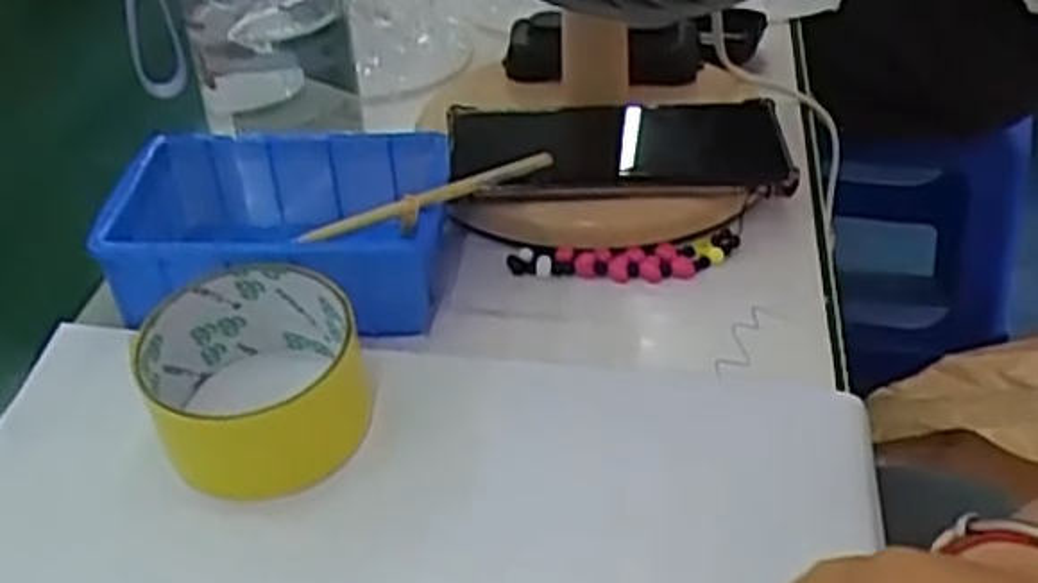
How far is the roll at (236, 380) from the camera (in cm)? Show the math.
Edges: (135, 380), (371, 382)
Real span ≈ 9.2 cm
Apparent span = √((371 - 135)² + (382 - 380)²) = 236 px
Focal length ≈ 1110 px
Distance from the camera = focal length × real span / apparent span = 1110 × 9.2 / 236 = 43.3 cm
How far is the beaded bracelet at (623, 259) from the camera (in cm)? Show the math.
Edges: (507, 268), (738, 246)
Real span ≈ 10.8 cm
Apparent span = √((738 - 507)² + (268 - 246)²) = 232 px
Distance from the camera = focal length × real span / apparent span = 1110 × 10.8 / 232 = 51.7 cm
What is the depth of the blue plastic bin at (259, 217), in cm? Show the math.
Edges: (89, 235), (445, 235)
Real span ≈ 16.3 cm
Apparent span = 445 - 89 = 356 px
Distance from the camera = focal length × real span / apparent span = 1110 × 16.3 / 356 = 50.8 cm
